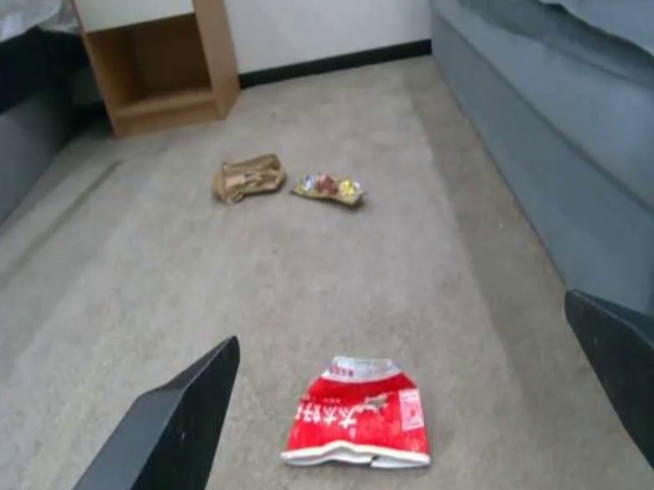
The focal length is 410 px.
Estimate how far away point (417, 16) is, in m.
1.669
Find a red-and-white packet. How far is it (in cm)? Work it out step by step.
Position in the image: (359, 416)
Opposite edges: (297, 410), (422, 414)
Apparent size = √((422 - 297)² + (414 - 410)²) = 125 px
Physical size ≈ 15.1 cm
Depth = focal length · physical size / apparent size = 410 · 15.1 / 125 = 49.5 cm
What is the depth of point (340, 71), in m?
1.709
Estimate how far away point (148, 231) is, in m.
0.927
